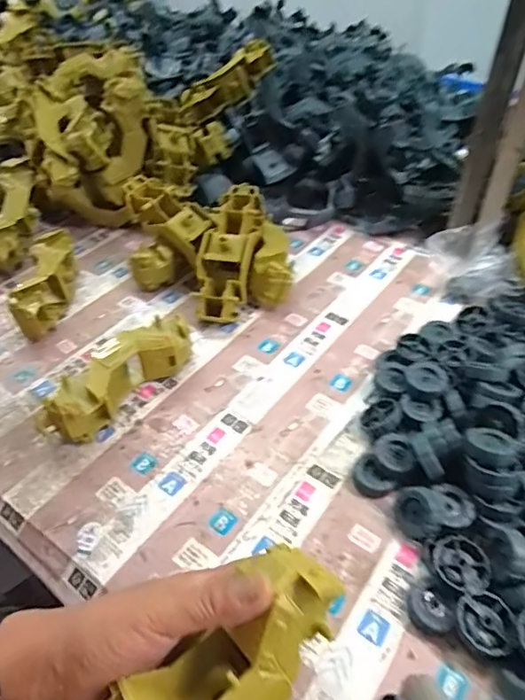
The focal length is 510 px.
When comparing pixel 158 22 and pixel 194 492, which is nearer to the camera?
pixel 194 492

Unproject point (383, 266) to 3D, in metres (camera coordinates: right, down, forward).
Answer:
(0.162, -0.112, 0.677)

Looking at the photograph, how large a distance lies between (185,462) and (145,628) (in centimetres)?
20.2

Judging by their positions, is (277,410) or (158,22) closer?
(277,410)

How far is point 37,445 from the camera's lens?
0.490 m

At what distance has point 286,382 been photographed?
53.7cm

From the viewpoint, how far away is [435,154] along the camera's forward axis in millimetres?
692

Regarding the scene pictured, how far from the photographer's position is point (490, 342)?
1.813 feet

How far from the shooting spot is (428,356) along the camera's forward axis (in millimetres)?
521

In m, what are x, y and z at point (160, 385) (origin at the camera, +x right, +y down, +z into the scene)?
(-0.108, 0.038, 0.538)

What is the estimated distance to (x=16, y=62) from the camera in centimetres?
85.5

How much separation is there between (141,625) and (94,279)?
510 mm

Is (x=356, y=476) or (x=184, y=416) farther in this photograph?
(x=184, y=416)

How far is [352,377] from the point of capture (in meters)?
0.535

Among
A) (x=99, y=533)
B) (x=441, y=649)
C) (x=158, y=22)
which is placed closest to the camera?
(x=441, y=649)

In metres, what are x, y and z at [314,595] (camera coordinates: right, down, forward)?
(0.029, 0.136, 0.280)

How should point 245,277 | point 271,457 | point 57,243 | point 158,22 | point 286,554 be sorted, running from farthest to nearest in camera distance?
point 158,22
point 57,243
point 245,277
point 271,457
point 286,554

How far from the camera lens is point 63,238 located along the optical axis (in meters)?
0.670

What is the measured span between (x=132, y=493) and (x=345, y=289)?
361 mm

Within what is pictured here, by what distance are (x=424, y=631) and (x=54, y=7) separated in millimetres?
1306

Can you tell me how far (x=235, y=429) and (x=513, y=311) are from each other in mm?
343

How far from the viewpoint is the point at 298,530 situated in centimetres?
41.9

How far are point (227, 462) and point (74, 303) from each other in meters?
0.320
